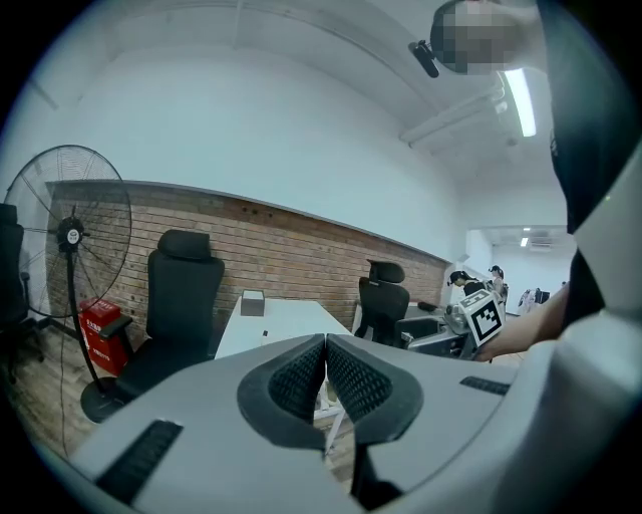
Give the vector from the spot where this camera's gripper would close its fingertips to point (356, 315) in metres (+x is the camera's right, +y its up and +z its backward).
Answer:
(0.311, -0.522, -1.313)

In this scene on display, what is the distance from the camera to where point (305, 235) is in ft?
3.924

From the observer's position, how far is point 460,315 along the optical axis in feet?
0.717

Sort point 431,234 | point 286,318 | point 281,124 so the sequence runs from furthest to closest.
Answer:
1. point 431,234
2. point 281,124
3. point 286,318

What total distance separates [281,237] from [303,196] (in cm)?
34.7

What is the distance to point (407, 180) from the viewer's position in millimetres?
1551

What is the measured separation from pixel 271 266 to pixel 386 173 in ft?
4.738

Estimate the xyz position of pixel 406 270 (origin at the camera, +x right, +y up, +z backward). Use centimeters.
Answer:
(105.1, -16.6, -178.9)

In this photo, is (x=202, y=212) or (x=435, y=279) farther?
(x=435, y=279)

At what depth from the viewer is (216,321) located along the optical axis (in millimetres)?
926

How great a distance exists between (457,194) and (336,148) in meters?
2.907

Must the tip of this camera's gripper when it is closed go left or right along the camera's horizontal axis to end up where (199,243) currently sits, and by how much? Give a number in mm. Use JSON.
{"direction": "left", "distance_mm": 765}

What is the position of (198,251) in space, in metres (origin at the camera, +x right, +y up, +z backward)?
(-0.765, 0.037, -0.763)

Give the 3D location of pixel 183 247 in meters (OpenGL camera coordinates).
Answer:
(-0.853, 0.061, -0.718)

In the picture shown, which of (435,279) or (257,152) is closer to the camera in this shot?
(257,152)

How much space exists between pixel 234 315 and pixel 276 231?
65.2cm

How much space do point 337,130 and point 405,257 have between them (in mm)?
1594

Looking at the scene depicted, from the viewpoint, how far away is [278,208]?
1091 millimetres

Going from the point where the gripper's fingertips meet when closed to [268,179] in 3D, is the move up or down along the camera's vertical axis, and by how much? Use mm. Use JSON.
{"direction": "up", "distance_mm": 586}

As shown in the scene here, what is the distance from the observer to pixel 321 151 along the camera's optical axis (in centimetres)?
107.5

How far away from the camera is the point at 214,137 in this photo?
0.728m

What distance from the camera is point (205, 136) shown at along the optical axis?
699mm

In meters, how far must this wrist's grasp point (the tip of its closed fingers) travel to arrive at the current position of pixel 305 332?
0.658

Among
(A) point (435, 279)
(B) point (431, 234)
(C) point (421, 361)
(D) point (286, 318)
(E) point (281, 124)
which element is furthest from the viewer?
(A) point (435, 279)

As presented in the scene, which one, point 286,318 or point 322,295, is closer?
point 286,318

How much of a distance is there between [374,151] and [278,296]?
5.427 feet

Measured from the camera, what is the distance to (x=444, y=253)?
2.026 metres
